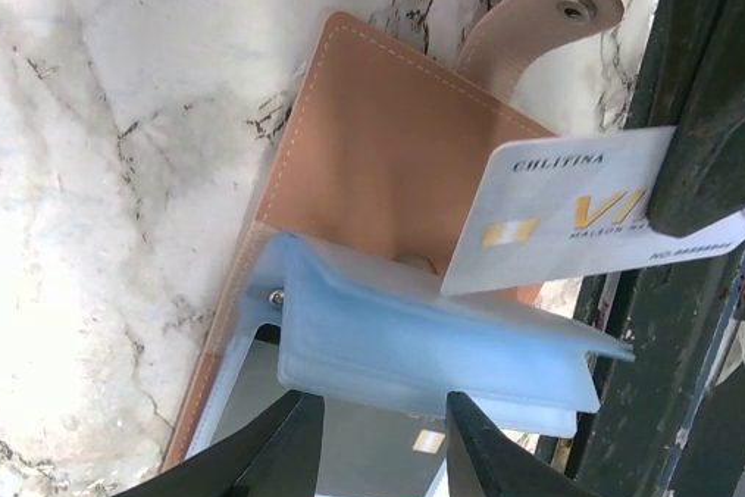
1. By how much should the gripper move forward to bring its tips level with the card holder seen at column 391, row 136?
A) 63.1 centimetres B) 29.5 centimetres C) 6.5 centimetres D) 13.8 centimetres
C) 6.5 centimetres
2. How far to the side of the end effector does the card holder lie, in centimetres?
0.3 centimetres right
